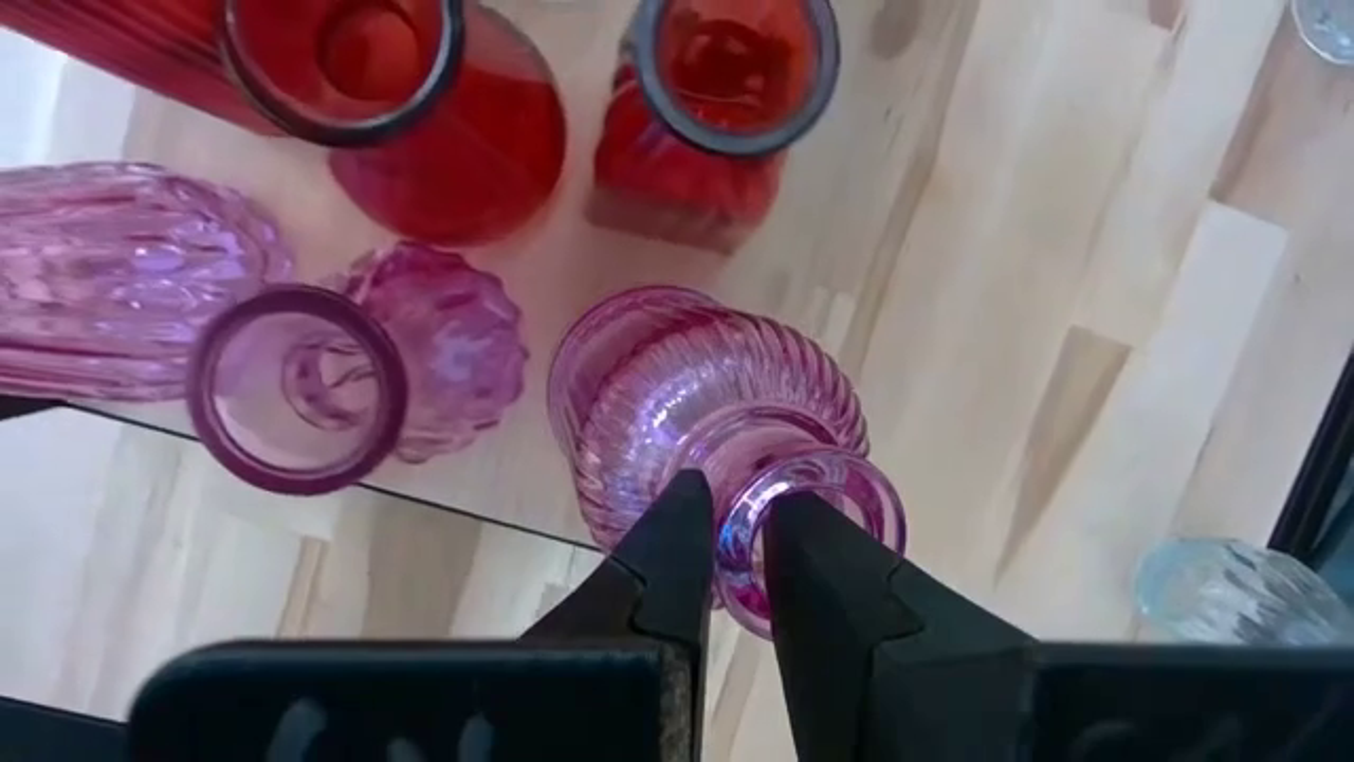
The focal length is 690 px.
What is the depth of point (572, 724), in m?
0.035
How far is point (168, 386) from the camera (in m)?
0.178
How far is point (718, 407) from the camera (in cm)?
11.7
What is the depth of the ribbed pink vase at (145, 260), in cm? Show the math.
Real span ≈ 6.1 cm
Edge pixels: (145, 166), (145, 398)
Apparent span = 398 - 166 = 232 px
Distance from the camera = focal length · real span / apparent span = 690 · 6.1 / 232 = 18.1 cm
